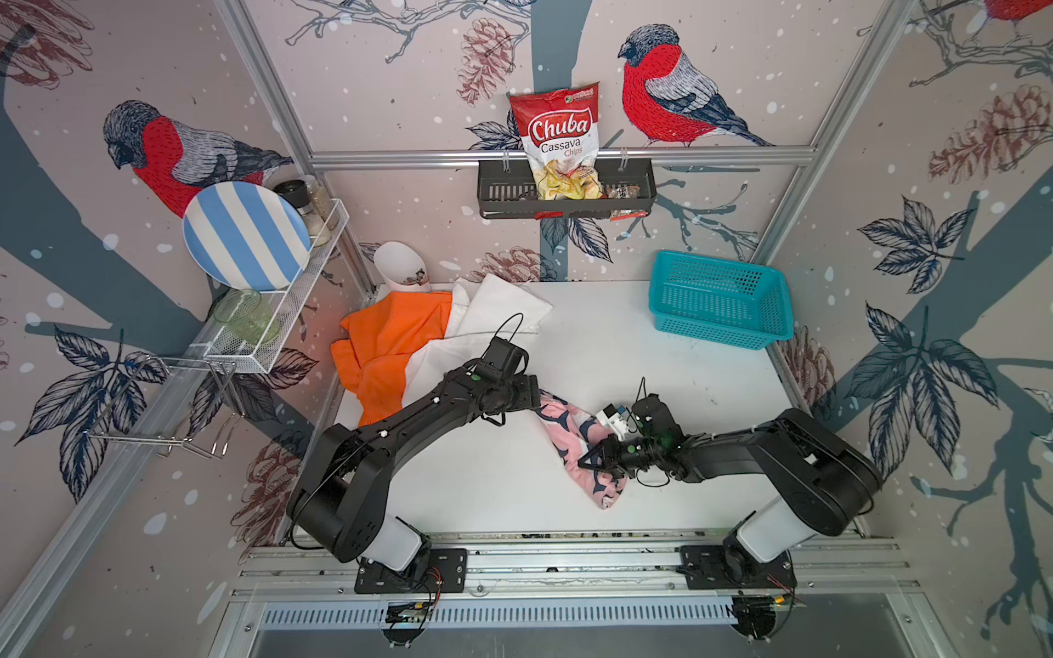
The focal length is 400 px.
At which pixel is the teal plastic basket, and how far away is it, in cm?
(741, 306), 117.4 cm
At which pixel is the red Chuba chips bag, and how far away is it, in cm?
(560, 145), 82.9 cm
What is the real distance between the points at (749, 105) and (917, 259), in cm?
46.1
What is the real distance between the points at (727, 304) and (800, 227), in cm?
27.1
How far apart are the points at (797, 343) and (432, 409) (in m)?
0.980
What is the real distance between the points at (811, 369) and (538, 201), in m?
0.799
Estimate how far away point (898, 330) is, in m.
0.764
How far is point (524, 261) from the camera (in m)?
1.235
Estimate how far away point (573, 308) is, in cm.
116.6
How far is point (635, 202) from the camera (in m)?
0.911
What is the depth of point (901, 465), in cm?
76.4
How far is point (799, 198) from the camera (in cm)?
101.4
